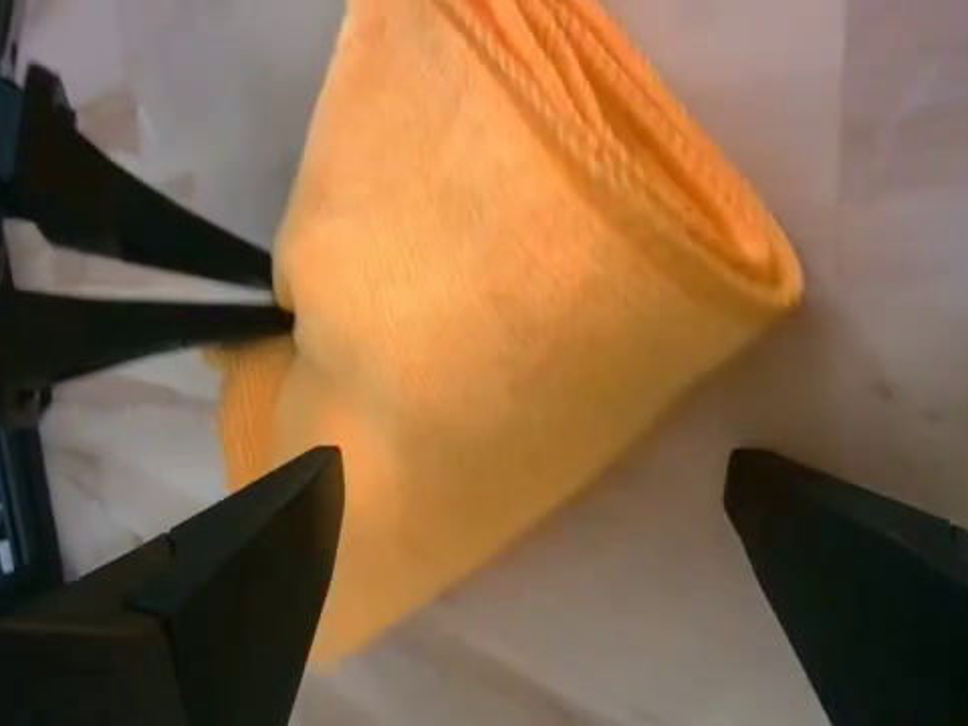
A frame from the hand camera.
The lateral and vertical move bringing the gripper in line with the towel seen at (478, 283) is 1.3 centimeters to the left and 2.6 centimeters up.
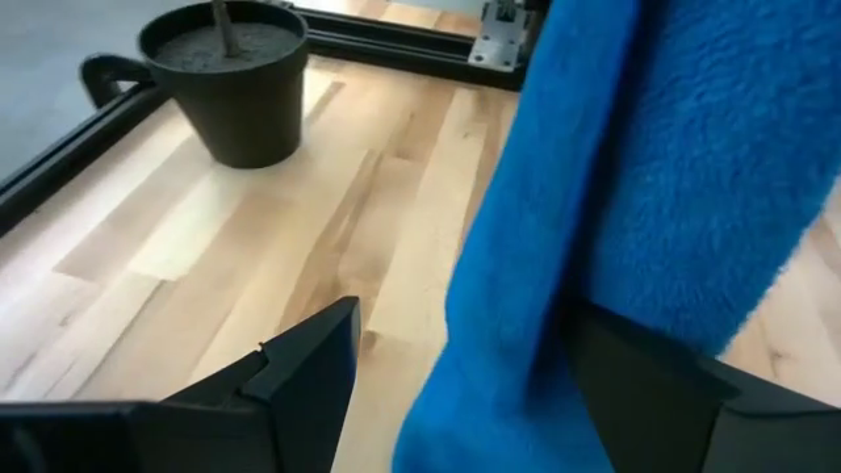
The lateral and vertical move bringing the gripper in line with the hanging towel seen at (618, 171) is 3.3 centimeters to the right and 3.8 centimeters up.
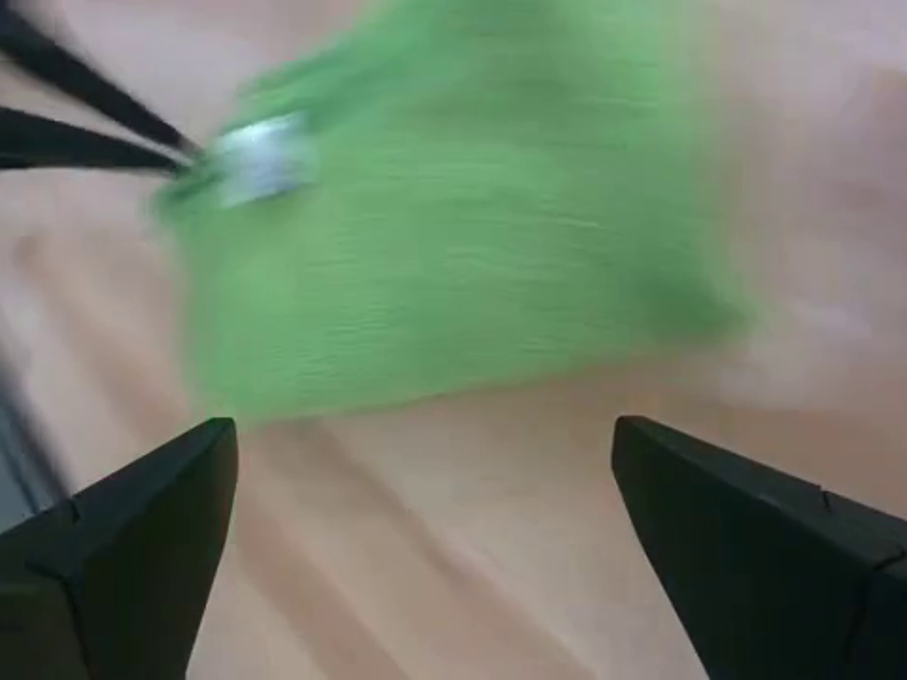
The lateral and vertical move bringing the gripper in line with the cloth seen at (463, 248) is 1.0 centimeters to the right and 2.1 centimeters up.
